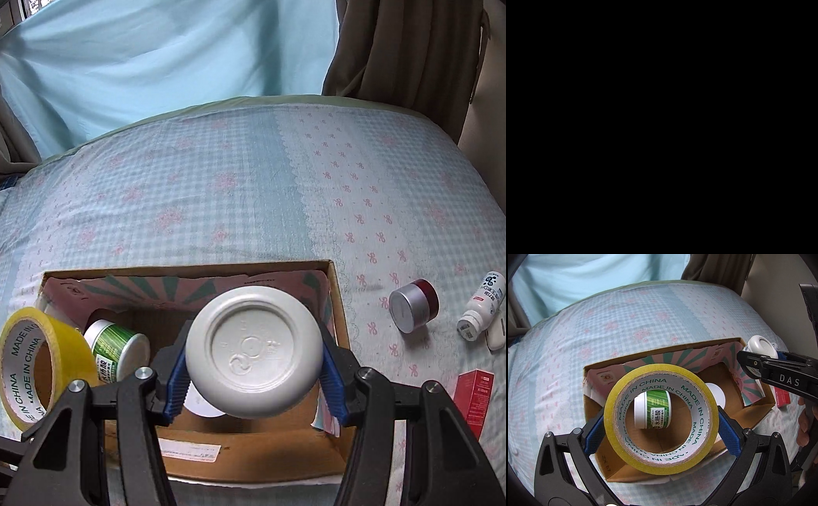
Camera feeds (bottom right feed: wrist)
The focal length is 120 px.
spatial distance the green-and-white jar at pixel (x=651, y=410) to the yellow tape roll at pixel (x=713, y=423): 3.9 inches
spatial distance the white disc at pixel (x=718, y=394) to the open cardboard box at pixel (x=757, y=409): 3.8 inches
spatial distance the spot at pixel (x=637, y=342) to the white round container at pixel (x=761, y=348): 10.9 inches
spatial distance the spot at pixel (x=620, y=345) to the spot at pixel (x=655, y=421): 8.7 inches
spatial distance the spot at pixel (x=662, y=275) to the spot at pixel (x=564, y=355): 32.4 inches
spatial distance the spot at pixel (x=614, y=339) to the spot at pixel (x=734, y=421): 12.8 inches
